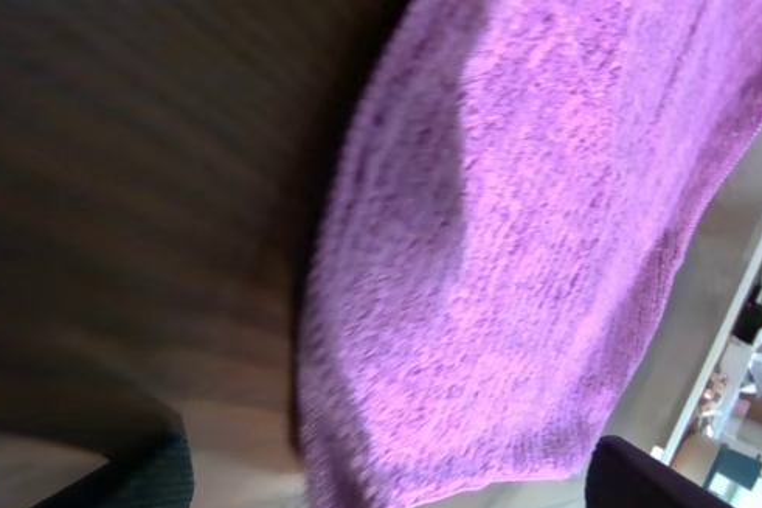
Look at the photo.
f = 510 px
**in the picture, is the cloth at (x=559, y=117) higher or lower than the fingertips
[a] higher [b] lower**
[a]

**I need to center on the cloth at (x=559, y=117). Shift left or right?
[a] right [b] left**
[a]

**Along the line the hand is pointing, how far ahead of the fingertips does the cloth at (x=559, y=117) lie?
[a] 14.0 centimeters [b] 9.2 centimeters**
[b]

